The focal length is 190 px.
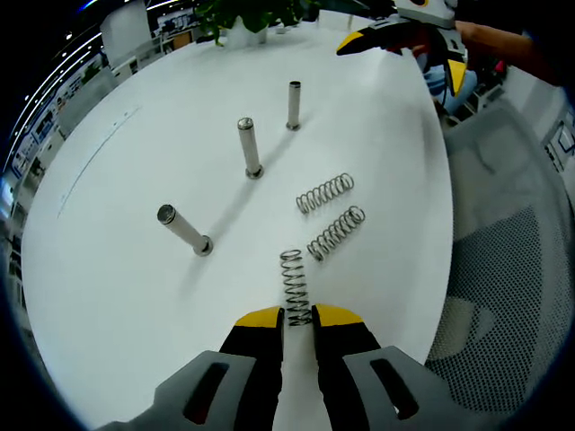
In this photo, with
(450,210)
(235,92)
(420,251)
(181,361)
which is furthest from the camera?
(235,92)

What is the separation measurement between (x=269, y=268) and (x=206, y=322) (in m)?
0.067

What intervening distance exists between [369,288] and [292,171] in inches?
4.88

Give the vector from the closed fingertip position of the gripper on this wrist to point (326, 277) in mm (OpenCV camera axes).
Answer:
(20, -15, 21)

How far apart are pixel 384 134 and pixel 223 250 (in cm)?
23.3

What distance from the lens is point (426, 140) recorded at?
0.727 ft

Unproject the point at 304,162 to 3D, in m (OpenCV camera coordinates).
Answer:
(0.009, -0.056, 0.183)

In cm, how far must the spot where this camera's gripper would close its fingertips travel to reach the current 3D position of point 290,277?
2.6

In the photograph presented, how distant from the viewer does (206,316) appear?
11.8cm

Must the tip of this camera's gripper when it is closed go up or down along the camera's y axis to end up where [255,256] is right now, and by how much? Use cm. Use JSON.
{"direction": "up", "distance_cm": 3.0}

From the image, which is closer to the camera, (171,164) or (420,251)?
(420,251)

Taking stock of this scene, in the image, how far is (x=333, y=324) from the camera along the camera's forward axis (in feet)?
0.269

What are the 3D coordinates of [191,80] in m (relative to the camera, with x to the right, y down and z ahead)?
(-0.227, -0.305, 0.290)

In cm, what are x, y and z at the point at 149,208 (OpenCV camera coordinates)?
(-15.0, -1.0, 15.5)

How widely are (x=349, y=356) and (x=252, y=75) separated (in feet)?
1.333

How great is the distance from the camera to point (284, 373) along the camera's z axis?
0.339 feet

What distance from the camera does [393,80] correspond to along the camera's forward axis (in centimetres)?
32.6

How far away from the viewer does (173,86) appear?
0.932 feet

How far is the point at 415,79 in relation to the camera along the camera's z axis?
371 mm

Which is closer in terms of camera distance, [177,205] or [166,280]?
[166,280]

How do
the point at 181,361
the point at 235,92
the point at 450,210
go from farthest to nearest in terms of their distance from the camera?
the point at 235,92, the point at 450,210, the point at 181,361

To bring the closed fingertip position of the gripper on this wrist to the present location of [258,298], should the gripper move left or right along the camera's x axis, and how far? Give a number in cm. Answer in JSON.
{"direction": "left", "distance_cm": 3.0}

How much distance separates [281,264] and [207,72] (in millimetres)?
448

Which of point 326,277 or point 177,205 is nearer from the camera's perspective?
point 326,277

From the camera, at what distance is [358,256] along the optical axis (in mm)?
144

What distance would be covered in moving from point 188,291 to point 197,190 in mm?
93

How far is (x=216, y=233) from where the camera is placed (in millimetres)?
147
